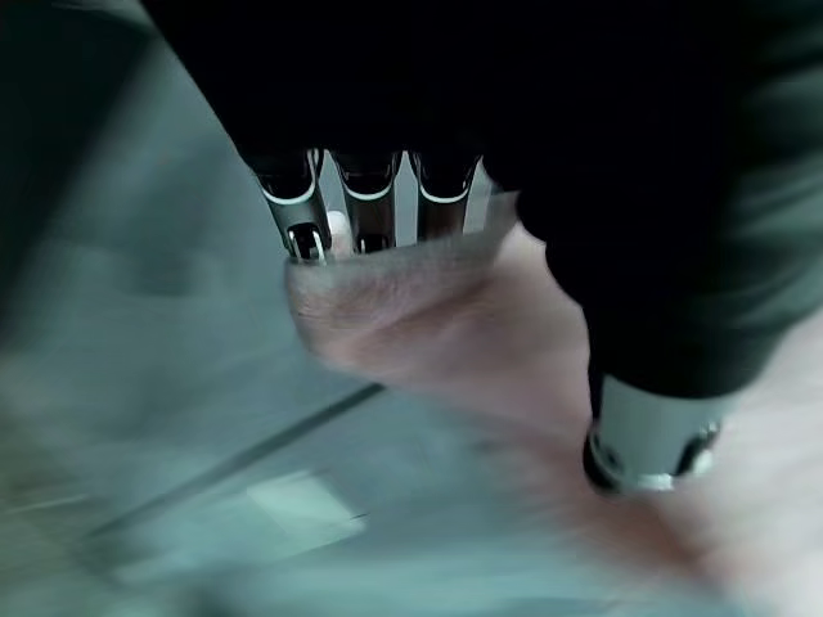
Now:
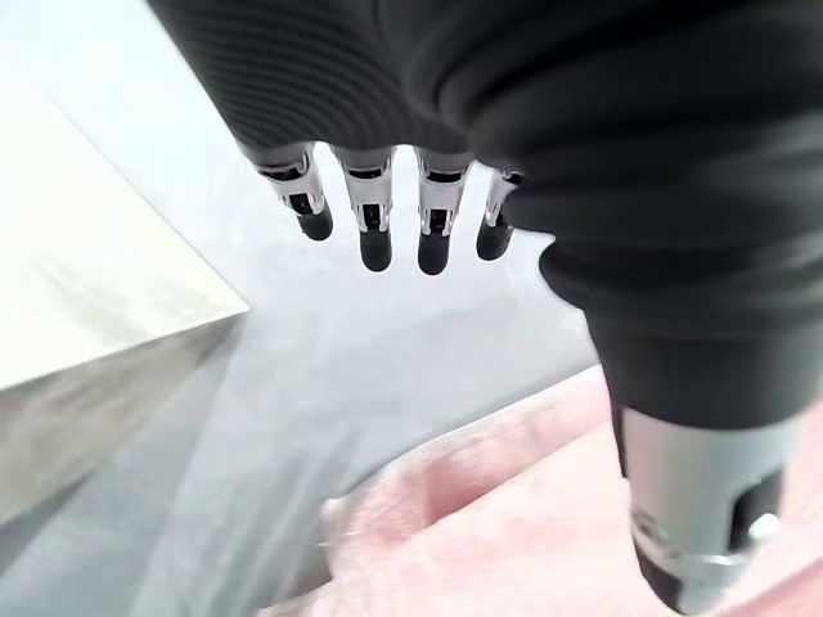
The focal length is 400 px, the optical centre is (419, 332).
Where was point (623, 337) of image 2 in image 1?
on the gripper
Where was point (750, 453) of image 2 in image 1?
moved
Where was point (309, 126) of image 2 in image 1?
on the gripper
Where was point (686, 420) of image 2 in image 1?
on the gripper
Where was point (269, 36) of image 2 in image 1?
on the gripper
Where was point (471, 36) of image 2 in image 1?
on the gripper
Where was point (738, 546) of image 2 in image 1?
on the gripper
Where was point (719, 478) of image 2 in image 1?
on the gripper
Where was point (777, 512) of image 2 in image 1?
on the gripper
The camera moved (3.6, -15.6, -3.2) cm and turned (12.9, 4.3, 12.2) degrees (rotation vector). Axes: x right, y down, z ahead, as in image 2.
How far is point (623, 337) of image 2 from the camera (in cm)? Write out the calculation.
Same point in image 1: it moves with the camera, so can't triangulate
Estimated depth ≈ 6.3 cm
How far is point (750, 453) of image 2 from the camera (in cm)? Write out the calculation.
Same point in image 1: it moved, so can't triangulate
Estimated depth ≈ 6.2 cm
